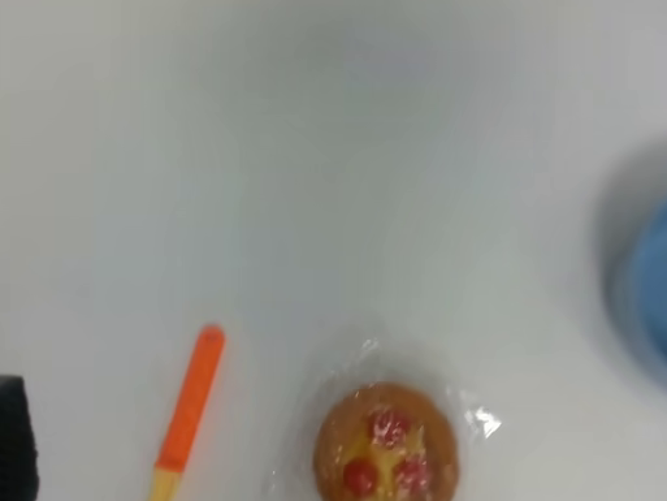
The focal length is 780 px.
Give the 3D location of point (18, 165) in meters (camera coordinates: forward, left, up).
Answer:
(0.462, 0.184, 0.049)

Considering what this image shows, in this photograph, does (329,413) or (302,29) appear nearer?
(329,413)

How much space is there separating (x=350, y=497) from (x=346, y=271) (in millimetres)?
120

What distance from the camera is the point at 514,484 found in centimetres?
40.7

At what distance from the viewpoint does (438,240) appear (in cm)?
43.9

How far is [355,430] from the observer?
0.395 m

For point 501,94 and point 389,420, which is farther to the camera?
point 501,94

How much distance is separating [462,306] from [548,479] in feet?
0.323

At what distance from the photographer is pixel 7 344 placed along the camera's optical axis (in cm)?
43.8

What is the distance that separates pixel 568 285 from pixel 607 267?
24 mm

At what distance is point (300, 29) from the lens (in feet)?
1.555

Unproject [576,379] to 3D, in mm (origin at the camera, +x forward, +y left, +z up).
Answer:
(419, -129, -68)

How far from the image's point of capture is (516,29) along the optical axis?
467 mm

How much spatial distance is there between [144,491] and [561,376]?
8.98 inches

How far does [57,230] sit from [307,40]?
18.4cm

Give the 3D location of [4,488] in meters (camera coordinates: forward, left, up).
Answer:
(0.111, 0.046, -0.033)

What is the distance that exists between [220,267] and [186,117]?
9.4 cm

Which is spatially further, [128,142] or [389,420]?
[128,142]

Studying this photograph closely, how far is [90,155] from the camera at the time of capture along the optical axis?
0.461m

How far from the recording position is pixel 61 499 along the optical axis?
1.371ft

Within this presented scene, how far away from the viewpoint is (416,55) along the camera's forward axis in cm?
46.6
